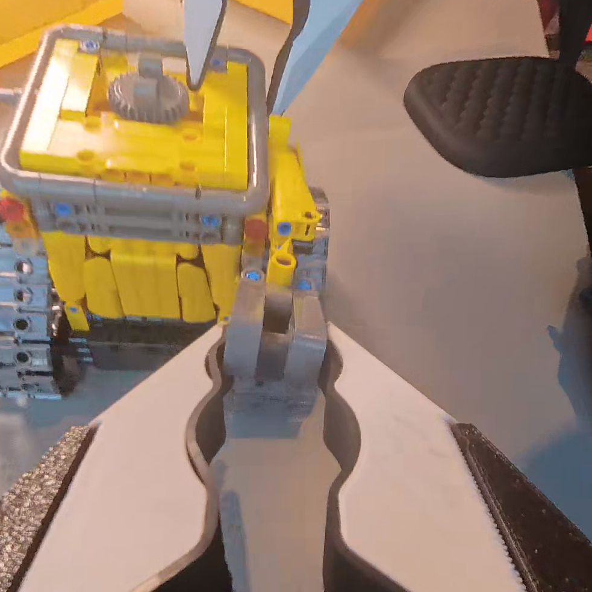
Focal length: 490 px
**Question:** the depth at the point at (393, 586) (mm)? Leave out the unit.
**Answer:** 61

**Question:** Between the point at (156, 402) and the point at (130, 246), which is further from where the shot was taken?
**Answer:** point at (130, 246)

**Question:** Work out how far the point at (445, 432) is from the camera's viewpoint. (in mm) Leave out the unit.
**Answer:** 92

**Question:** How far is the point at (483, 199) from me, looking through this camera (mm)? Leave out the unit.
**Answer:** 381

